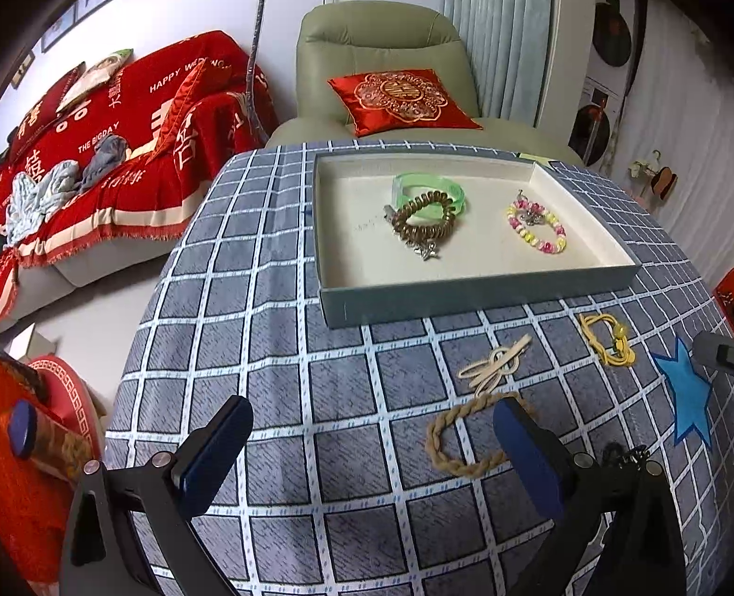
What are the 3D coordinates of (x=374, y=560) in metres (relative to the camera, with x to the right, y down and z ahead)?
(0.003, 0.118, 0.091)

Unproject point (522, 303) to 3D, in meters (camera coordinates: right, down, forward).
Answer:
(0.112, 0.003, 0.188)

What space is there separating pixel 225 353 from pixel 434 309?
13.5 centimetres

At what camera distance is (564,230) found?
0.261 m

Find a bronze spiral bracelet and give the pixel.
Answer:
(423, 219)

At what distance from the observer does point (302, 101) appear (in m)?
0.943

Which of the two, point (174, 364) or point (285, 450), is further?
point (174, 364)

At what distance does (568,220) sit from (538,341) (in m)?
0.204

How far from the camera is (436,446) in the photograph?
12.6 centimetres

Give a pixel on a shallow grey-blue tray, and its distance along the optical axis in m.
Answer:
(481,294), 0.171 m

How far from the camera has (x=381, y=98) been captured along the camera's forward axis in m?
0.765

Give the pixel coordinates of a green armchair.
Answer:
(382, 56)

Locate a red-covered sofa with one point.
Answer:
(139, 112)

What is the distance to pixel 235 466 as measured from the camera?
121 mm

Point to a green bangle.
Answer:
(427, 189)

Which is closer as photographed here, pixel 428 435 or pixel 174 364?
pixel 428 435

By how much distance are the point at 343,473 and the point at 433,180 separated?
280 millimetres

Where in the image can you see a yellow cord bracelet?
(608, 339)

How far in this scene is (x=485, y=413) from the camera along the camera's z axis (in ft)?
0.456

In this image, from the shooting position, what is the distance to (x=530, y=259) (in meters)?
0.221

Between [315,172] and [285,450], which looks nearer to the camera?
[285,450]

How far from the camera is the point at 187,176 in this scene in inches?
25.59

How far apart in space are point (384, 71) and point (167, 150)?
2.781 feet
